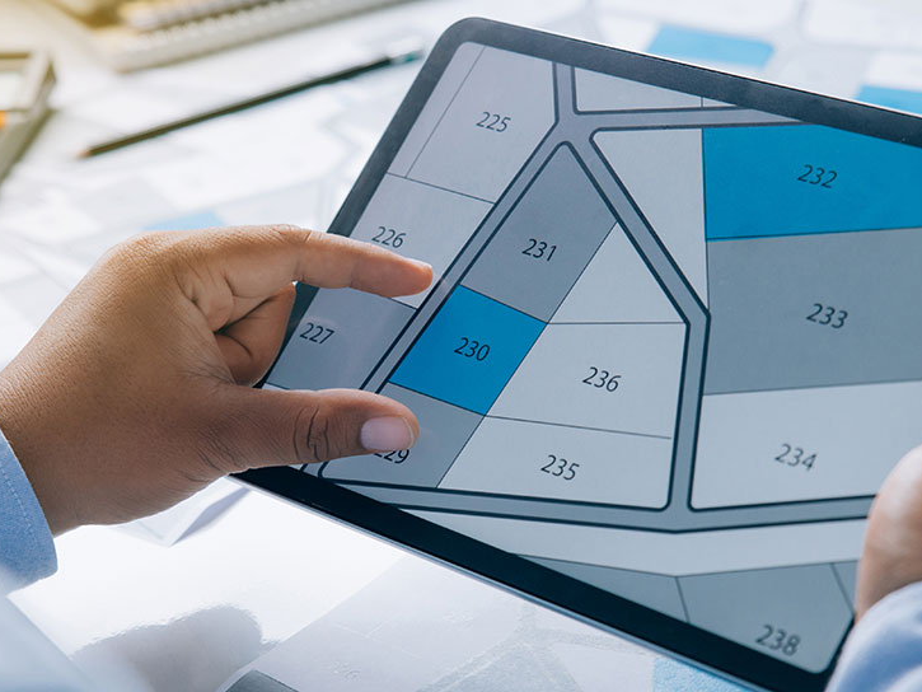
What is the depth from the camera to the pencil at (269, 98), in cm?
98.2
